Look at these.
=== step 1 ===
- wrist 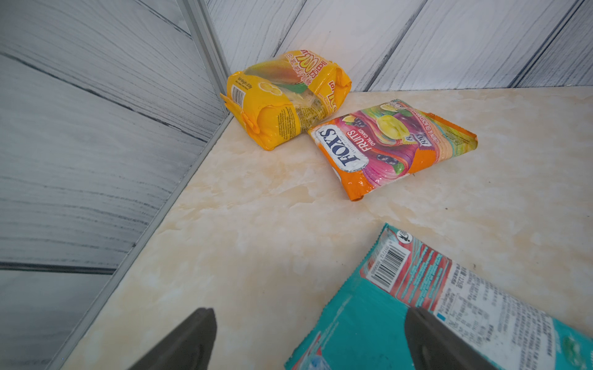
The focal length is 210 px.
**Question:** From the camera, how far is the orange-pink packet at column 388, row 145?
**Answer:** 23.4 cm

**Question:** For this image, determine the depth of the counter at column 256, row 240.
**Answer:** 20.9 cm

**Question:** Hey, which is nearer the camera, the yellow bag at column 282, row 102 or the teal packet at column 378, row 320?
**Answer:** the teal packet

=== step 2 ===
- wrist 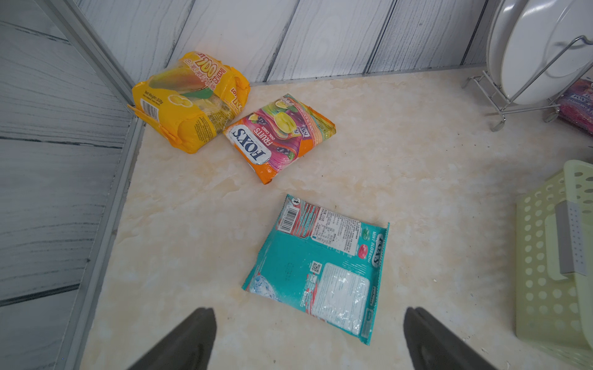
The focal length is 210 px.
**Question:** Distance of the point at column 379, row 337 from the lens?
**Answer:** 24.6 cm

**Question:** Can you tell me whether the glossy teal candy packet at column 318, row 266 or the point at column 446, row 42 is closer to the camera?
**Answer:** the glossy teal candy packet at column 318, row 266

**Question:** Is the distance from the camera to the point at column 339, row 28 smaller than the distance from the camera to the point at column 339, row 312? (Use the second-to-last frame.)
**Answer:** no

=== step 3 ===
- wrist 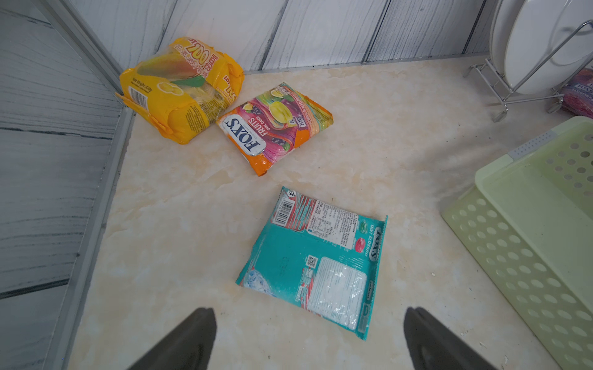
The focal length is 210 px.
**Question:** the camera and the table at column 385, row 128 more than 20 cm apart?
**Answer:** yes

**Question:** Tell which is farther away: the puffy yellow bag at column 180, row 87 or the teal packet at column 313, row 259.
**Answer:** the puffy yellow bag

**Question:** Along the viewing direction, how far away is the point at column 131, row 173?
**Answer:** 31.7 cm

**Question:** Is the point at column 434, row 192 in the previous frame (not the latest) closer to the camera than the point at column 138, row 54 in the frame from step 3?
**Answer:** yes

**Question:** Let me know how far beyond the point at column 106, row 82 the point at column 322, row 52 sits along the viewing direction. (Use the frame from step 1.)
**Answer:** 11.5 cm

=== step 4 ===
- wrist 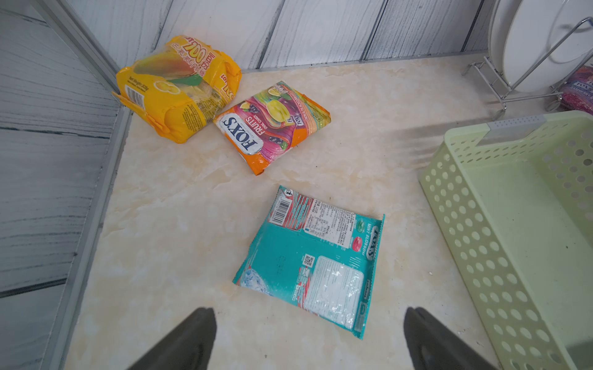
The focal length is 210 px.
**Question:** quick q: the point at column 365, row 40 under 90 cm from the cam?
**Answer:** yes

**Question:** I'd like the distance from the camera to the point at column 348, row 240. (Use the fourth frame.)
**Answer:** 26.4 cm

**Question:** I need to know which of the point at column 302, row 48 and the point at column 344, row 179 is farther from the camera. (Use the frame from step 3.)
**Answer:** the point at column 302, row 48

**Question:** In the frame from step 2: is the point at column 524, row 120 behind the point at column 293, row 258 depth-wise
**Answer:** yes

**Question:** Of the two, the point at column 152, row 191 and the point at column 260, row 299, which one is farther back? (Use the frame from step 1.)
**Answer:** the point at column 152, row 191

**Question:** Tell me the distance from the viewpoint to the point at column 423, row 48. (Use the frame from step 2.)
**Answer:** 44.9 cm

